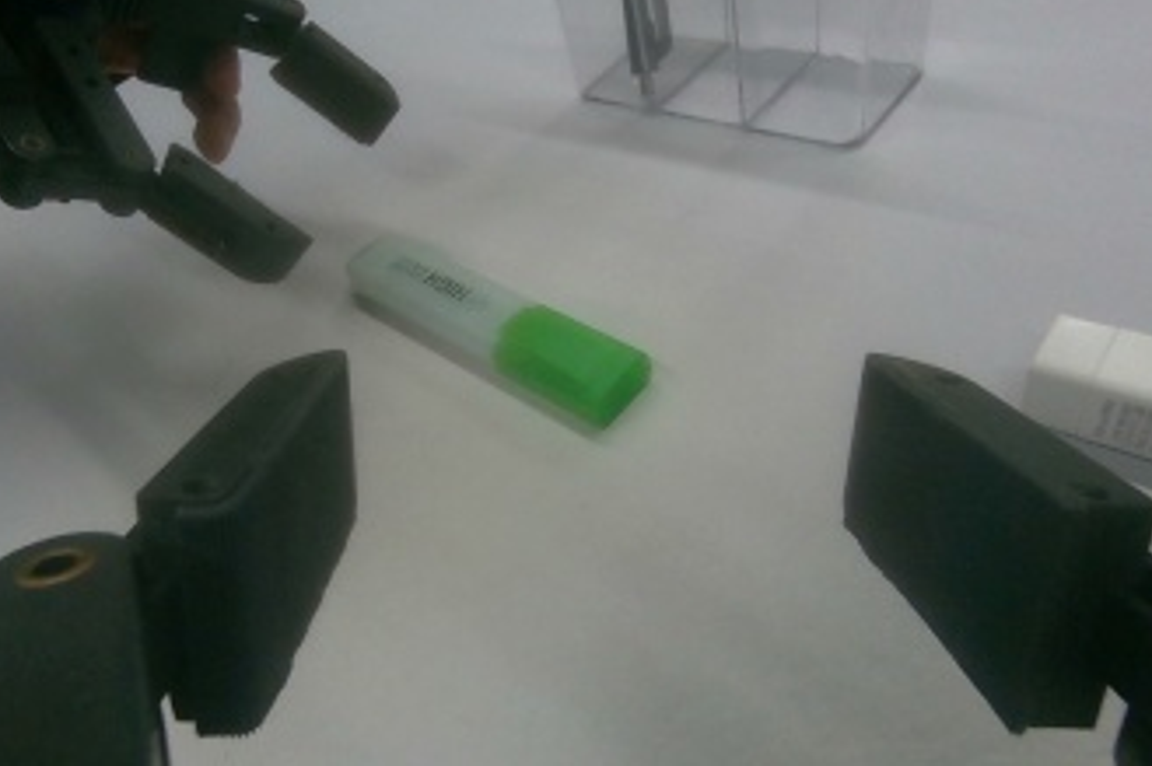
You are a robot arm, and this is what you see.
Length of the green cap (longest side) (meters)?
Around 0.044 m.
Test: the highlighter width greater than 0.048 m? (Y/N)
N.
Could you tell me the width of the green cap (meters)?
Around 0.022 m.
Camera distance of the highlighter (meters)?
Around 0.222 m.
Work out how far the green cap is from the camera's viewpoint. [meters]
Around 0.204 m.
